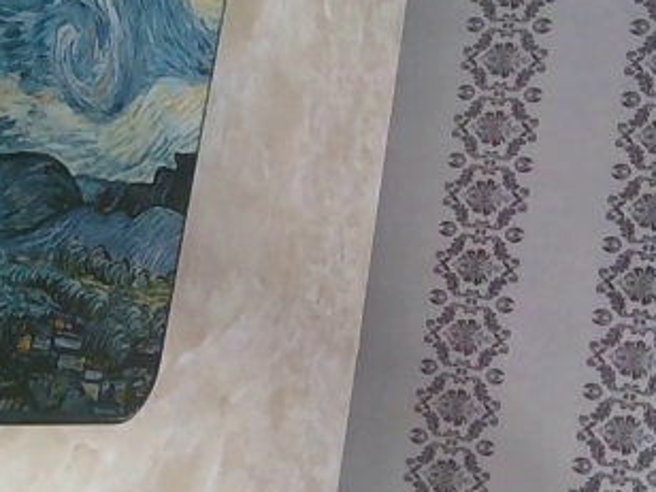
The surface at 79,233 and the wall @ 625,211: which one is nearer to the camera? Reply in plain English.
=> For the surface at 79,233 versus the wall @ 625,211, closer to the camera is the surface at 79,233.
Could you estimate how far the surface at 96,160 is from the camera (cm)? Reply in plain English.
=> Measured from the camera, the surface at 96,160 is 16.0 centimetres away.
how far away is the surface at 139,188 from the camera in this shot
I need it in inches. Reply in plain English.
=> From the viewpoint of this photo, the surface at 139,188 is 6.9 inches away.
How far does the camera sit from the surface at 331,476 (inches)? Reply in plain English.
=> The distance from the camera to the surface at 331,476 is 24.3 inches.
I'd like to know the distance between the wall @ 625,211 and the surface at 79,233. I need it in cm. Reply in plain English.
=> The actual distance between the wall @ 625,211 and the surface at 79,233 is close to 60.6 centimetres.
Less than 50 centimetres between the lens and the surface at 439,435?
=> no
